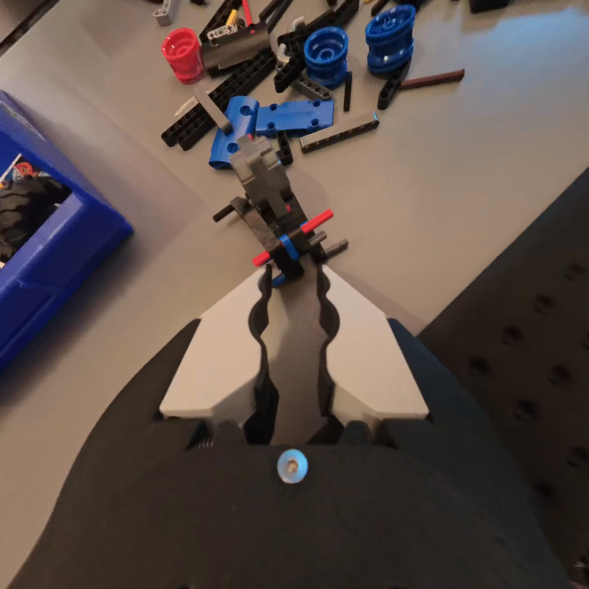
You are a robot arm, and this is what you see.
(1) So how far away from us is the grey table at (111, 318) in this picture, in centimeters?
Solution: approx. 18.2 cm
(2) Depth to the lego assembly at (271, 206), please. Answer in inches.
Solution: approx. 5.5 in
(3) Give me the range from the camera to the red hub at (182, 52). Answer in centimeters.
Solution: approx. 20.3 cm
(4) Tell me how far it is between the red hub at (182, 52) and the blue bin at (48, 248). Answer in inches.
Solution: approx. 7.5 in
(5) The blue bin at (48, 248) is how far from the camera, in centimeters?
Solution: approx. 14.1 cm
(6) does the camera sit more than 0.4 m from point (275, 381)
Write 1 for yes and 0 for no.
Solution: 0
